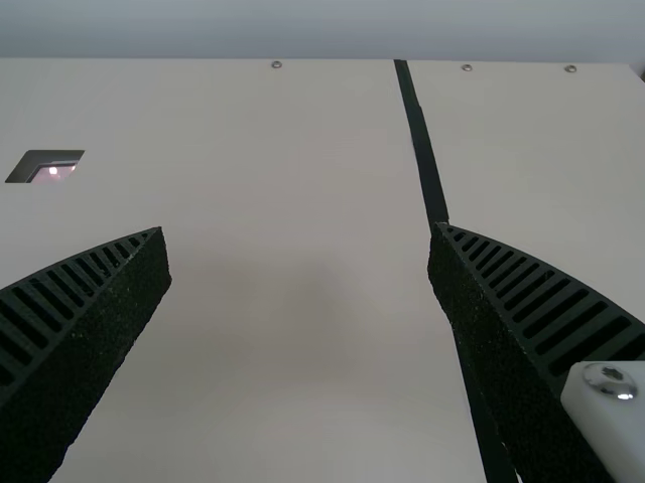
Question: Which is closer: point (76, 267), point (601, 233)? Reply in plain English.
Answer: Point (76, 267) is closer.

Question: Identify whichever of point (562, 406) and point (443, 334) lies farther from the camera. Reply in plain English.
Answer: Point (443, 334) sits farther back.

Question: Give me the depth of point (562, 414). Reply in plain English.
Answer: It's roughly 0.061m from the lens.

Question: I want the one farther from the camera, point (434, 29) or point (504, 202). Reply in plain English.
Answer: Farther: point (434, 29)

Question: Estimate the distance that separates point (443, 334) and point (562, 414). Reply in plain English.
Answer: About 0.243m apart.

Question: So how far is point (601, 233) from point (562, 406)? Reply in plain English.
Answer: It comes to 0.365m.

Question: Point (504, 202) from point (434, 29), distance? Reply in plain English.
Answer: ~0.336m

